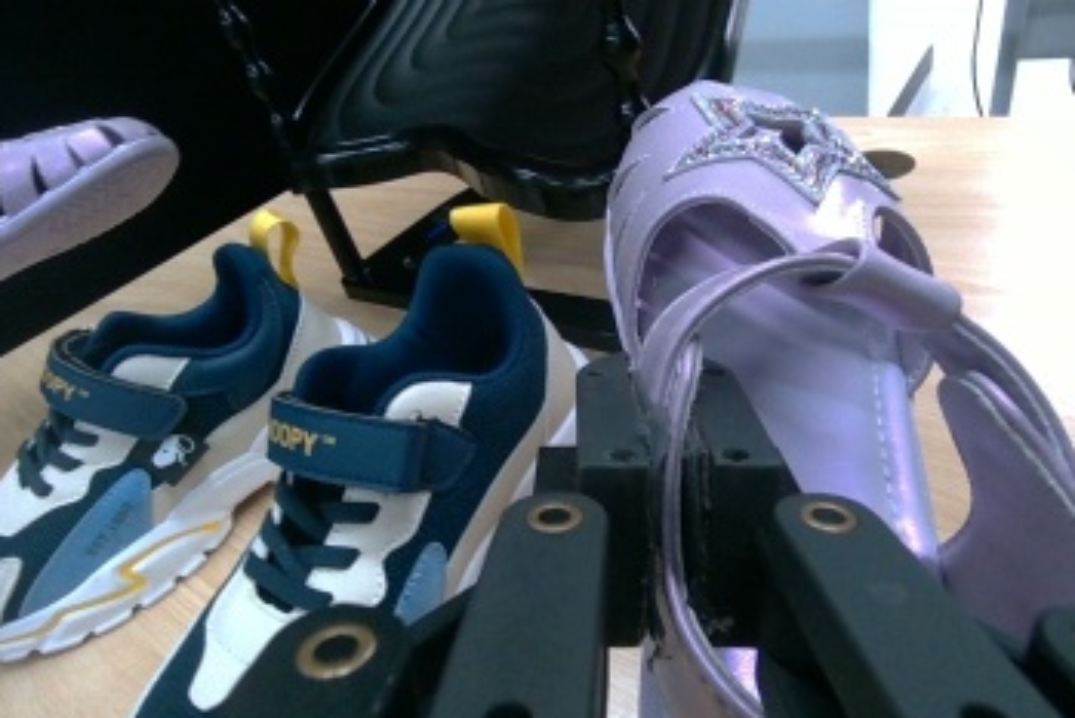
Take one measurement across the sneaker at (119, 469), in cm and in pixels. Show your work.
Physical span ≈ 8.4 cm
Edge pixels: (51, 416), (214, 543)
Span in pixels = sqrt((214 - 51)^2 + (543 - 416)^2) = 207 px
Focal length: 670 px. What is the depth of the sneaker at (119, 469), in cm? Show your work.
Depth = focal length * physical span / span in pixels = 670 * 8.4 / 207 = 27.2 cm
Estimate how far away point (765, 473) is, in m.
0.08
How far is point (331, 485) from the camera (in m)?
0.20
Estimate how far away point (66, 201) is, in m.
0.34
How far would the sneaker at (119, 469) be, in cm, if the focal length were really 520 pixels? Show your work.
Depth = focal length * physical span / span in pixels = 520 * 8.4 / 207 = 21.1 cm
